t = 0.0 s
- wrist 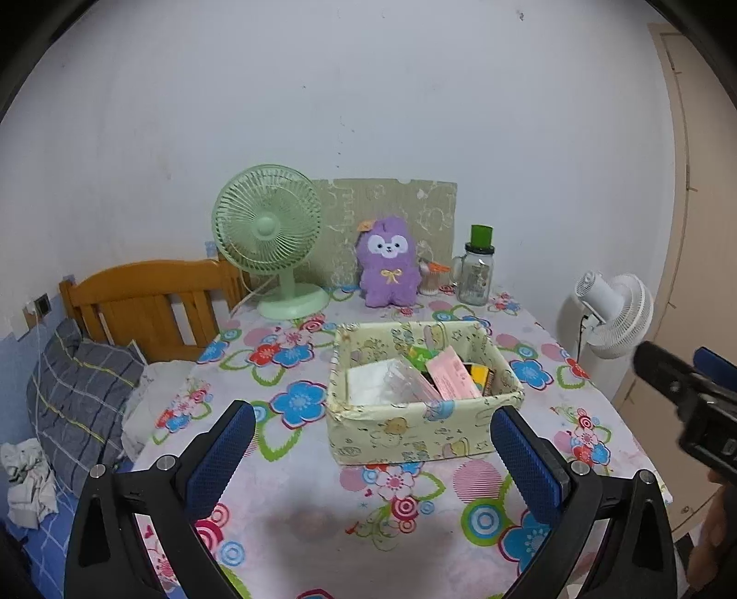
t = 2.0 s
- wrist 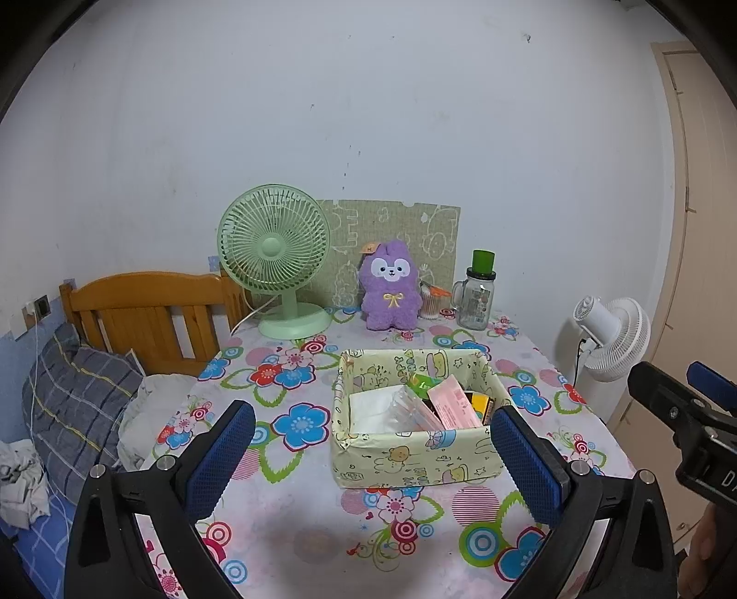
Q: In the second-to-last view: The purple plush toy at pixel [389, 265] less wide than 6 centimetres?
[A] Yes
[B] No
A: B
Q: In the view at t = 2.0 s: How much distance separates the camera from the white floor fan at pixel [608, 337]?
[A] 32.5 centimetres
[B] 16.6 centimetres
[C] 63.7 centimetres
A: C
